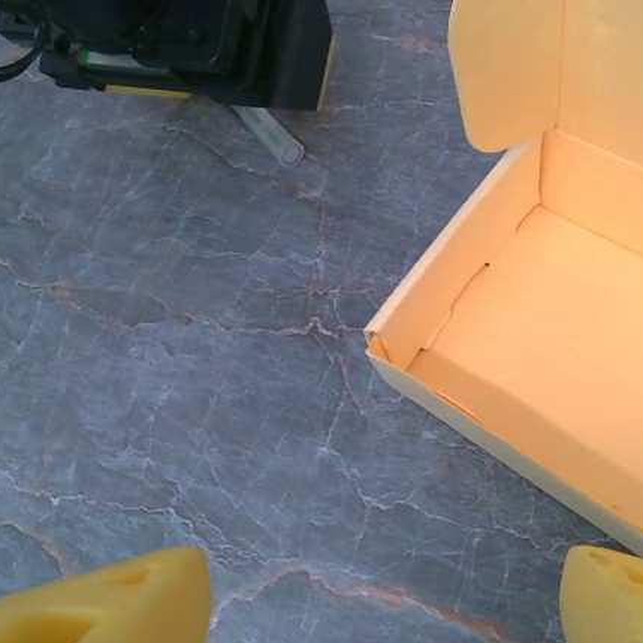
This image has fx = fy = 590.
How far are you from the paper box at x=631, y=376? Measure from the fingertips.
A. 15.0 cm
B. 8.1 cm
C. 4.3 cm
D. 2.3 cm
A.
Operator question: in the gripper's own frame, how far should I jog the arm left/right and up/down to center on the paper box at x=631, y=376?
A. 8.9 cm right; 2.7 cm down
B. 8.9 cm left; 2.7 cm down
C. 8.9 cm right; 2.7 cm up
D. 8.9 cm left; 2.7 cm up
A.
